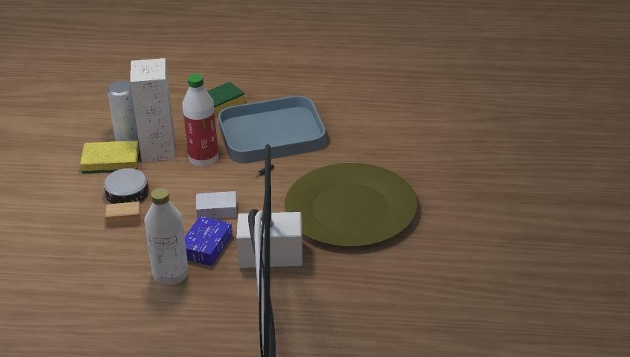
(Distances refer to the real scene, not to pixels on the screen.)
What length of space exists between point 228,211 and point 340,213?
8.39 inches

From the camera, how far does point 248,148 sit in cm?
240.7

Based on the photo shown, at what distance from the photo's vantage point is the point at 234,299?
2058 millimetres

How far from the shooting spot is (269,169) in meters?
1.821

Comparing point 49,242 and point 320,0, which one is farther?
point 320,0

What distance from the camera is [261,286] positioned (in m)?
1.790

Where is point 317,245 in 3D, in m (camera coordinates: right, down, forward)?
(0.005, 0.124, 2.165)

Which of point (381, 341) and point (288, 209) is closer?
point (381, 341)

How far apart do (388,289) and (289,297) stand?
0.175 m

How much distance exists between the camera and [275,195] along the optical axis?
228.7 centimetres

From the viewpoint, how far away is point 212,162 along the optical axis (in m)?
2.372

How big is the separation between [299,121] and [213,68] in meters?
0.298

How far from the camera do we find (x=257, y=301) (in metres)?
2.052

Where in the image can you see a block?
[123, 214]

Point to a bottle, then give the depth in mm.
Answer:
(166,239), 2028 mm

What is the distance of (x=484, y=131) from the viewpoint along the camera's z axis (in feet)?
7.999

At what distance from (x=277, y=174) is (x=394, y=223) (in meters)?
0.283

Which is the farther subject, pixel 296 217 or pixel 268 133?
pixel 268 133

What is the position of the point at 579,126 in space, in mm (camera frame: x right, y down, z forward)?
(550, -108, 2442)
